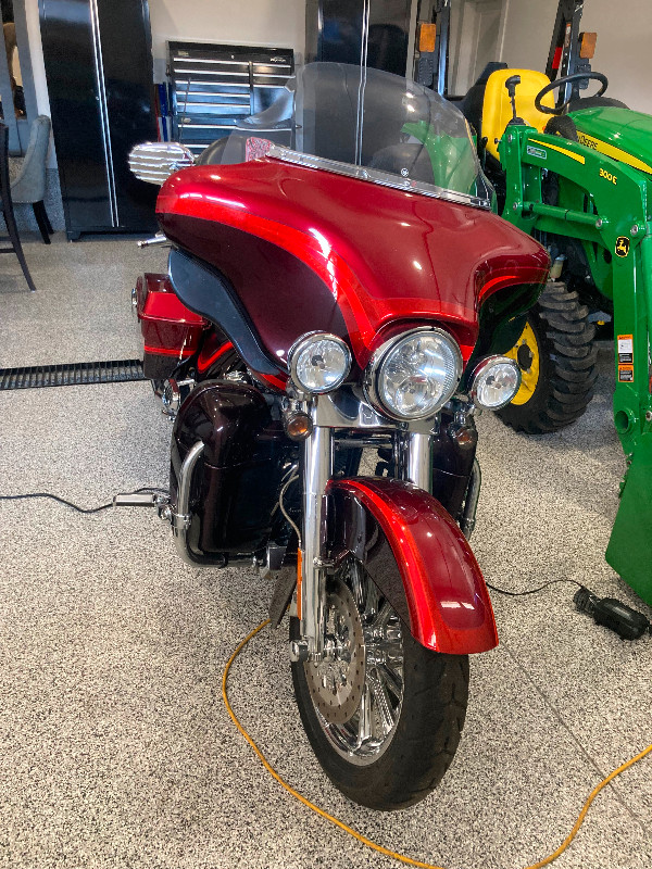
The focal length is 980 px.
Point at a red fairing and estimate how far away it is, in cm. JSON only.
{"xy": [355, 247], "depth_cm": 180.0}
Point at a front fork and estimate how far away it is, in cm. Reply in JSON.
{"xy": [318, 526], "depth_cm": 189.6}
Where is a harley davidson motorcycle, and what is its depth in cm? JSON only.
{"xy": [340, 395], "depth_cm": 186.4}
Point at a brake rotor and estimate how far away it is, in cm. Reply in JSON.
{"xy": [339, 659], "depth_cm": 201.4}
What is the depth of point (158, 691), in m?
2.235
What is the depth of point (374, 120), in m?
2.092
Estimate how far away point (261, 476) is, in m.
2.110
